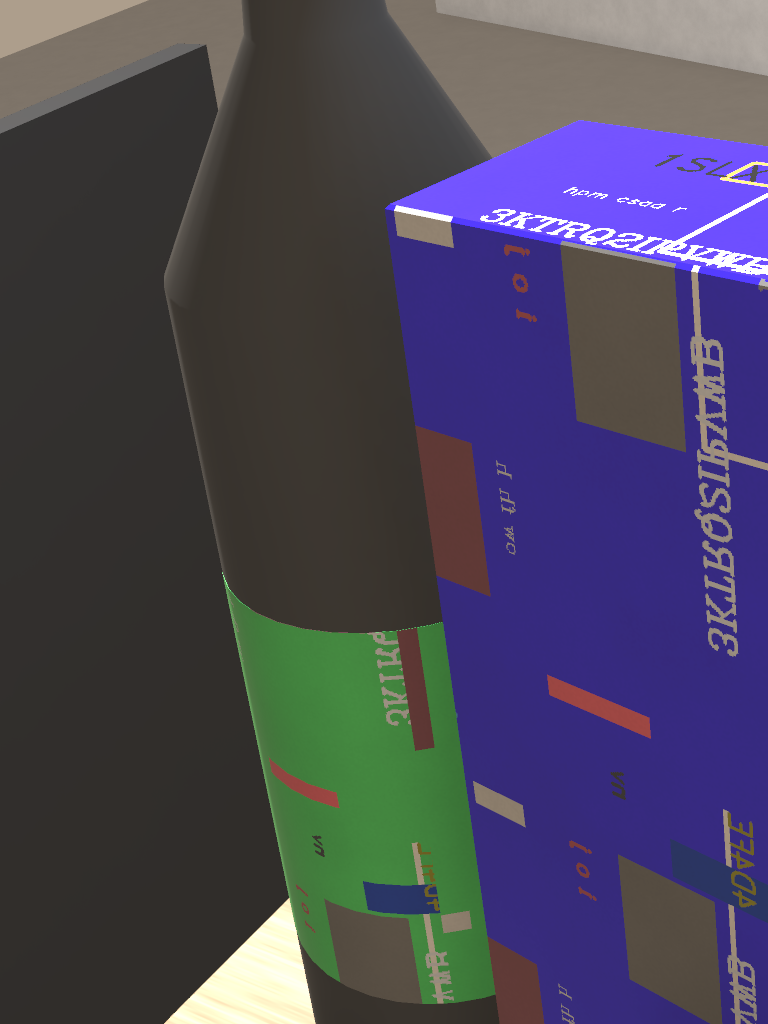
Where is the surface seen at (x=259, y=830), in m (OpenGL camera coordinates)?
(-0.077, -0.196, -1.104)

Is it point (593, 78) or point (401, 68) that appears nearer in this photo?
point (401, 68)

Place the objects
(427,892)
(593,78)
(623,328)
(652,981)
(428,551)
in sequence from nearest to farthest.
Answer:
1. (623,328)
2. (652,981)
3. (428,551)
4. (427,892)
5. (593,78)

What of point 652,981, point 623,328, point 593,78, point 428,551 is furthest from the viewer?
point 593,78

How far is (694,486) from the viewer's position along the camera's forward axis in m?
0.309

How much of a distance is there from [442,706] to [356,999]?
0.335 ft

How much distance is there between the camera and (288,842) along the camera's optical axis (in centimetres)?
47.1

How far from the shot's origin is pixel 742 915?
0.349 meters

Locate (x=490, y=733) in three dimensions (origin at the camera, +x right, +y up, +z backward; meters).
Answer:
(0.023, -0.048, -0.385)

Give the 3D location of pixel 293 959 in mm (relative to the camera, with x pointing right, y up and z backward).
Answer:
(-28, -137, -550)

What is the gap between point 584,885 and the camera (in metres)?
0.384

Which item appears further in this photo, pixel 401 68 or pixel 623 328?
pixel 401 68

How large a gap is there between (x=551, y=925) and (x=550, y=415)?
0.131 metres

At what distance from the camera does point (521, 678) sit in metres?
0.369

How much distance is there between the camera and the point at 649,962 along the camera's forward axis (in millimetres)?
378

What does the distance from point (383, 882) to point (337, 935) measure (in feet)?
0.093

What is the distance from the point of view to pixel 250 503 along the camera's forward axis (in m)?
0.412

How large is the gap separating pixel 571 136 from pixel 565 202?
0.131 ft

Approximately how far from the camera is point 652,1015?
38.6 cm

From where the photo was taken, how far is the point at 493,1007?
0.471 metres

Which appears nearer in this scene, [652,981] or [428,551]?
[652,981]

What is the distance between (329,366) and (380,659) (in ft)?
0.246

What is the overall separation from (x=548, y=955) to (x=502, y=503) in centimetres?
11.7
